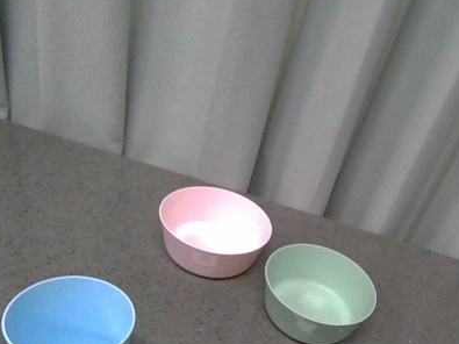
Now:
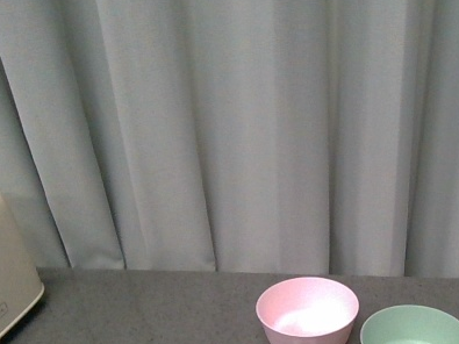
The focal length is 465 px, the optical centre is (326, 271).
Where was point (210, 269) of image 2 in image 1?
[116, 150]
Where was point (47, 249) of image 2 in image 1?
out of view
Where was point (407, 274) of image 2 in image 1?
[326, 216]
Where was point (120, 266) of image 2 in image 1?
[2, 115]
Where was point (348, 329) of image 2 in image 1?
[253, 255]
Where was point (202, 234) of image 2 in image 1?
[115, 107]
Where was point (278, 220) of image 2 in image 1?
[206, 118]
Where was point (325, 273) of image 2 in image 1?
[244, 191]
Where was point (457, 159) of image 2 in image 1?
[409, 113]
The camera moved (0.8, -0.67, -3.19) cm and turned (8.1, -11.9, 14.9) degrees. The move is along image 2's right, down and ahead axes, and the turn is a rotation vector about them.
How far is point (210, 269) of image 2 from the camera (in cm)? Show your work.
In image 1: (116, 150)
Lens distortion: small
Without the rotation = (116, 150) rotated by (-8.1, 11.9, -14.9) degrees = (212, 264)
Disparity in y = 264 - 269 = -5 px, too small to triangulate
Estimated depth: about 70.8 cm
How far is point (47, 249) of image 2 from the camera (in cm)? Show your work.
In image 1: out of view, so can't triangulate
Estimated depth: about 69.3 cm
